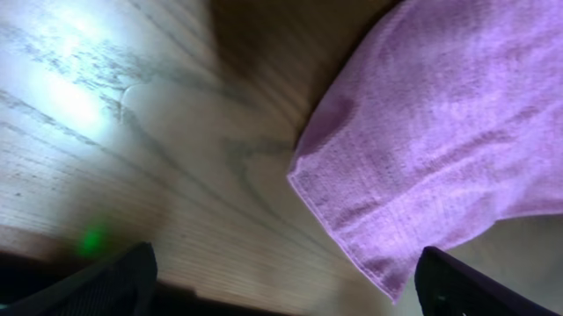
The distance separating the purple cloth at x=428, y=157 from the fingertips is 19.6 cm.
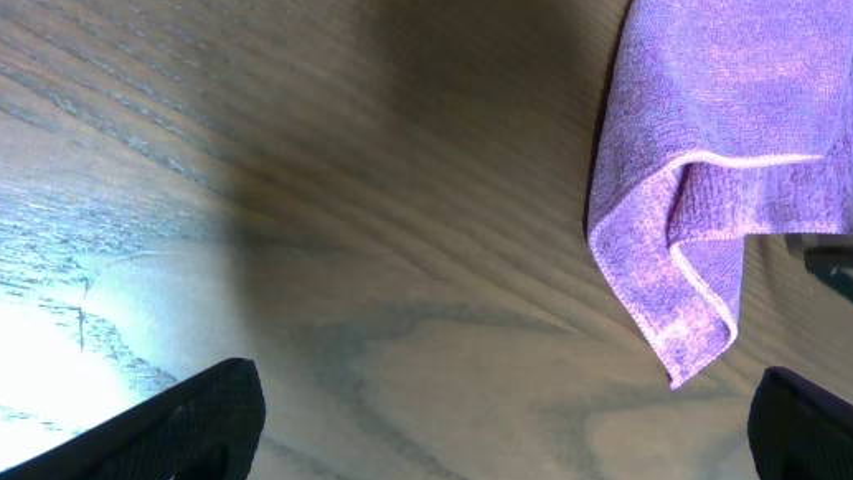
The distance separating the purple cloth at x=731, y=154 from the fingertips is 17.1 cm.
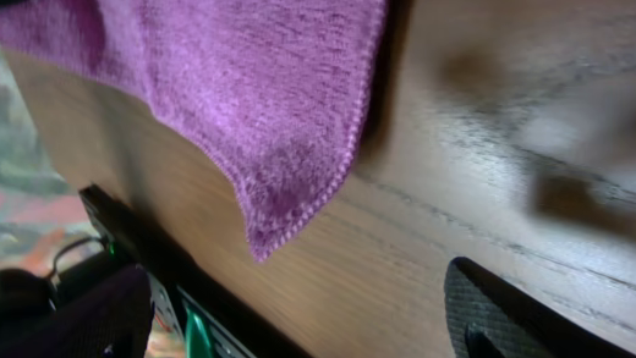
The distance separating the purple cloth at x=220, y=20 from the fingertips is 11.7 cm.
